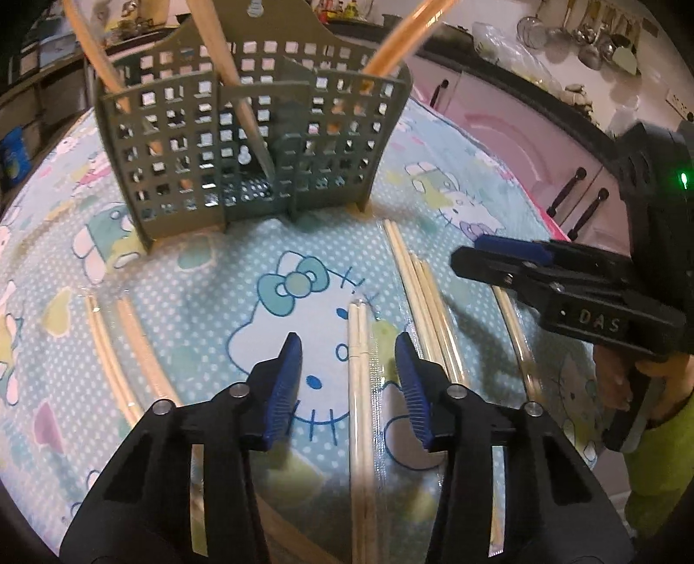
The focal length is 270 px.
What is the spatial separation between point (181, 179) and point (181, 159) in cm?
1.2

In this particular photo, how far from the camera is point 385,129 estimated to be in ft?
0.510

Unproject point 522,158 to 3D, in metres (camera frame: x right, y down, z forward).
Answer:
(0.354, -0.237, 0.414)

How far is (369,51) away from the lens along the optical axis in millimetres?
146

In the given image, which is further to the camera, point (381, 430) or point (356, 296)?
point (356, 296)

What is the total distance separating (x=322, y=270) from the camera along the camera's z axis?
6.29 inches

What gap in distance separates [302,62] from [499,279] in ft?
0.643

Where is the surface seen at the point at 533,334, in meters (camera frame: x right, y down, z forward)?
(0.143, 0.045, 0.164)

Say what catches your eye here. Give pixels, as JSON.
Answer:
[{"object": "green slotted caddy", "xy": [243, 147]}]

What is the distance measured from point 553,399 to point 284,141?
0.246 m

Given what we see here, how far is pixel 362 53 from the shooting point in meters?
0.150

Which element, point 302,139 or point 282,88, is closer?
point 282,88

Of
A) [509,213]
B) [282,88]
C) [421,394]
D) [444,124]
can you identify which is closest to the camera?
[421,394]

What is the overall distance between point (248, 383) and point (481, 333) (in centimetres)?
14.2

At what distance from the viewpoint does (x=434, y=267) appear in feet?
0.602

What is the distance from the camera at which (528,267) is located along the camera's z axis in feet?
0.353

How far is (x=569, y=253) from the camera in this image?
131mm

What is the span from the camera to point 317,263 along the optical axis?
16.3 centimetres
